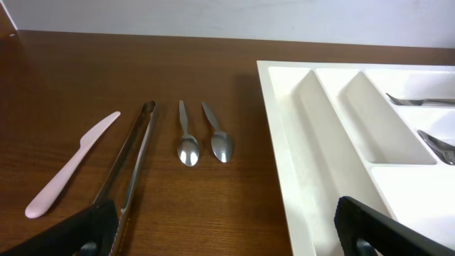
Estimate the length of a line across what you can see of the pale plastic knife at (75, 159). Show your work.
Real size ≈ 16.5 cm
Endpoints: (29, 218), (112, 113)
Size in the image = sqrt((112 - 29)^2 + (218 - 113)^2) = 134 px
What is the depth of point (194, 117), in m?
0.355
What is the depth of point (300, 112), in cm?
37.4
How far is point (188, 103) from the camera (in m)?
0.380
